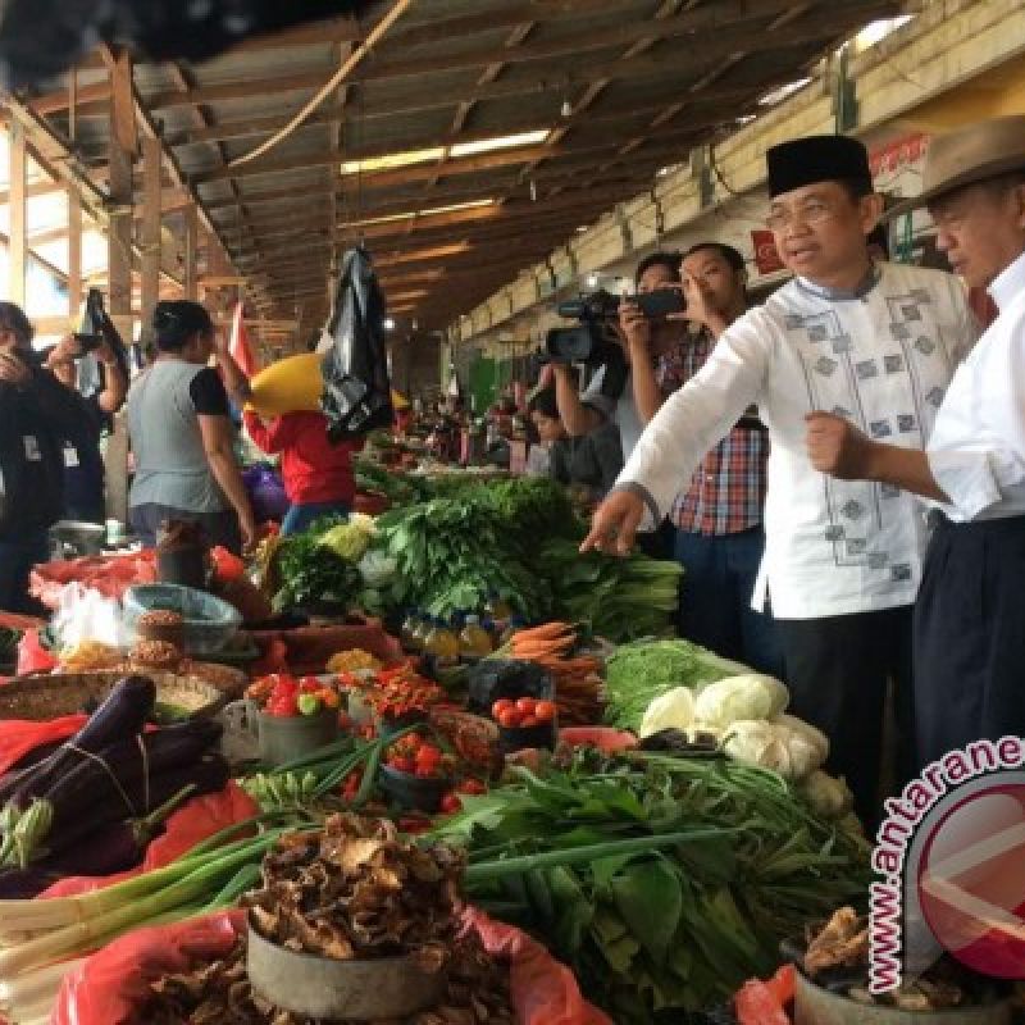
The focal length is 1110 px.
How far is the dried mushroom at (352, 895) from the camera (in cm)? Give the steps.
Endpoints: (243, 902), (463, 902)
Real size ≈ 24.6 cm
Size in the image = 463 - 243 = 220 px
Distance from the camera = focal length × real size / size in the image = 1110 × 24.6 / 220 = 124.1 cm
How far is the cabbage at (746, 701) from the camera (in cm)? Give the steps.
Endpoints: (693, 709), (787, 692)
Real size ≈ 23.6 cm
Size in the image = √((787 - 693)² + (709 - 692)²) = 96 px
Distance from the camera = focal length × real size / size in the image = 1110 × 23.6 / 96 = 272.9 cm
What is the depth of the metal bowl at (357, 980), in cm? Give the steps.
Endpoints: (245, 965), (439, 994)
Real size ≈ 20.9 cm
Size in the image = √((439 - 245)² + (994 - 965)²) = 196 px
Distance from the camera = focal length × real size / size in the image = 1110 × 20.9 / 196 = 118.4 cm
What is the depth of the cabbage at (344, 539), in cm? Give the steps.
Endpoints: (364, 517), (338, 556)
Real size ≈ 20.6 cm
Size in the image = √((364 - 338)² + (556 - 517)²) = 47 px
Distance from the camera = focal length × real size / size in the image = 1110 × 20.6 / 47 = 486.5 cm
